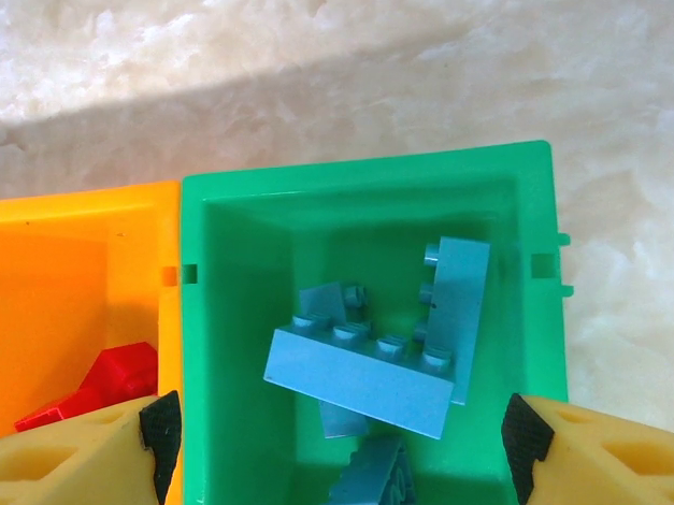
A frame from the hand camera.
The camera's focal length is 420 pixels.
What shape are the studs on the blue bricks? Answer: Short round cylinders
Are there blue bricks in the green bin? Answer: Yes, there are several blue bricks in the green bin.
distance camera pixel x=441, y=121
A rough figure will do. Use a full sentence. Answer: The picture puts pixel x=441, y=121 at a depth of 203 mm.
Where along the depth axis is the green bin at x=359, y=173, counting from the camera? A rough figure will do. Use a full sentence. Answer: The estimated depth of the green bin at x=359, y=173 from the camera is 132 mm.
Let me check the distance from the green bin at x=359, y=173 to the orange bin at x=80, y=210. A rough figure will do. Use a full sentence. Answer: The distance separating the green bin at x=359, y=173 and the orange bin at x=80, y=210 is roughly 113 mm.
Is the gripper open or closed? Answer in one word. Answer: Open
